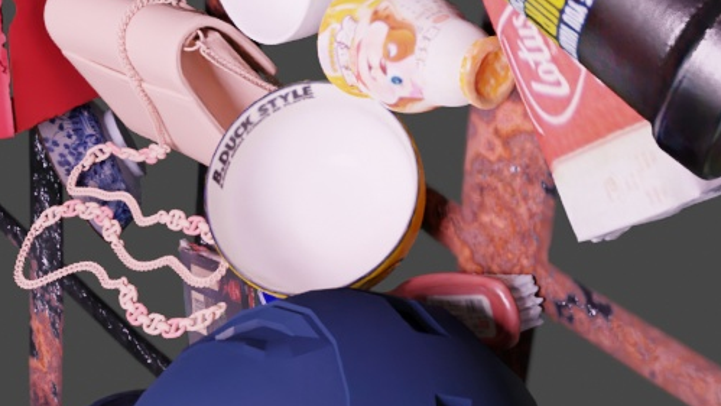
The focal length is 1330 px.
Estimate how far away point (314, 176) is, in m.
0.69
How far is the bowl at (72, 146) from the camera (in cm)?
93.4
